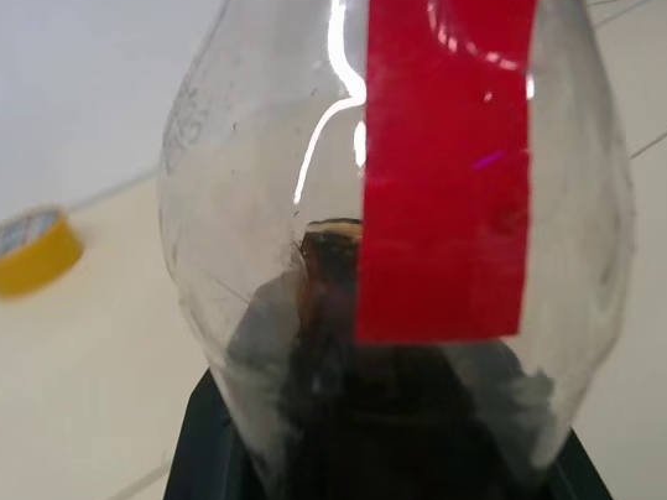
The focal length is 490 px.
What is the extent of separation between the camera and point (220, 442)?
0.203ft

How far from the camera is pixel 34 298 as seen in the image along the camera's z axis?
424 mm

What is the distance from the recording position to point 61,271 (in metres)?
0.44

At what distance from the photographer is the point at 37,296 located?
16.78 inches

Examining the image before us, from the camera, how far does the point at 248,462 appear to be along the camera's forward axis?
0.06 metres

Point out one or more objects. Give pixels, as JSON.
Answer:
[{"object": "red label", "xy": [449, 141]}]
